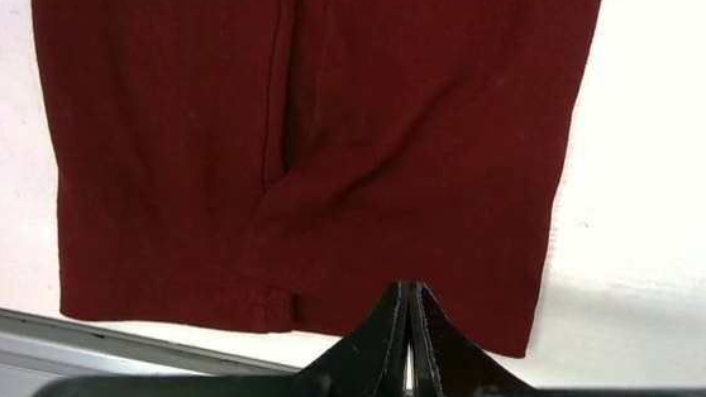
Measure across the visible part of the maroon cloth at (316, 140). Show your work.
True size ≈ 22.4 cm
Endpoints: (53, 140), (566, 140)
Size in pixels = 566 - 53 = 513 px
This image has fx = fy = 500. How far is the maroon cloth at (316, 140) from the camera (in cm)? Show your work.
Distance = focal length × true size / size in pixels = 500 × 22.4 / 513 = 21.8 cm
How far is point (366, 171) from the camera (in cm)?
21.0
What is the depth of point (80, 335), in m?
0.258
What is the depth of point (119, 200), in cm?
22.7
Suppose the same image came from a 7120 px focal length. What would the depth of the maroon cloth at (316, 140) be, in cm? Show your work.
Distance = focal length × true size / size in pixels = 7120 × 22.4 / 513 = 310.9 cm
